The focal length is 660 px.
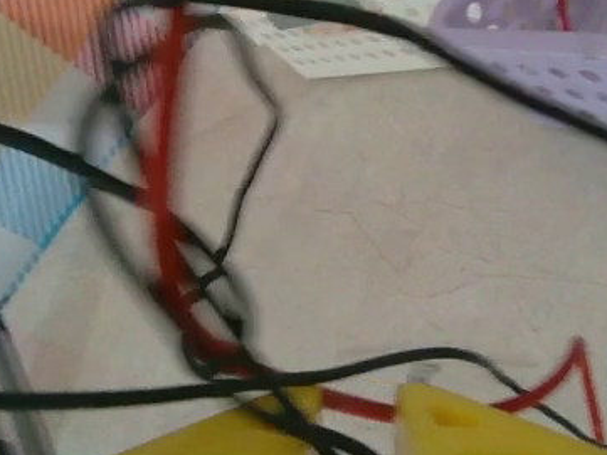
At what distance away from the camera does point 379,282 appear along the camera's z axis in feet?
1.113

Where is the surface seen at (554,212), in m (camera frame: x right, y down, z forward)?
(0.111, -0.007, 0.287)

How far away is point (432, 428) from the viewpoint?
0.255ft

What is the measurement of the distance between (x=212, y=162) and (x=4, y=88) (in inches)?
10.50

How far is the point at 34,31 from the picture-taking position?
65.1cm

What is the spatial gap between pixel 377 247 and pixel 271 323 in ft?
0.254

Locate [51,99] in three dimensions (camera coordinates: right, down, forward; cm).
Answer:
(-25.5, -13.1, 67.8)

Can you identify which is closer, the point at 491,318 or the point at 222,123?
the point at 491,318

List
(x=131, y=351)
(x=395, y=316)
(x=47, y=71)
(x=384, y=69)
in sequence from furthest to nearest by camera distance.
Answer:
(x=47, y=71), (x=131, y=351), (x=384, y=69), (x=395, y=316)

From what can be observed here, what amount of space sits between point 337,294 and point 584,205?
137 millimetres

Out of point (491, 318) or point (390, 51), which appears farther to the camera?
point (390, 51)

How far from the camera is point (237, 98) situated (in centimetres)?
55.2

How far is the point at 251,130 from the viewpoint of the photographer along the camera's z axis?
0.509 m

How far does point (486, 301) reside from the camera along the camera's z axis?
289 millimetres

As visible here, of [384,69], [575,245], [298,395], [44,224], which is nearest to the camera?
[298,395]

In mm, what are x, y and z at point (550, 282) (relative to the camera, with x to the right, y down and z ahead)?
(103, 23, 272)

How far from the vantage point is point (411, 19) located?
336 mm

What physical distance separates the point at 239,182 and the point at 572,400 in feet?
0.969

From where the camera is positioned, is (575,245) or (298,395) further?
(575,245)

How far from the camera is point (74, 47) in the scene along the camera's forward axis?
2.216 feet

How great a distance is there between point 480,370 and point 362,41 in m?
0.207

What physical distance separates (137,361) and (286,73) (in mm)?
240

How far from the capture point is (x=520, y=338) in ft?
0.886
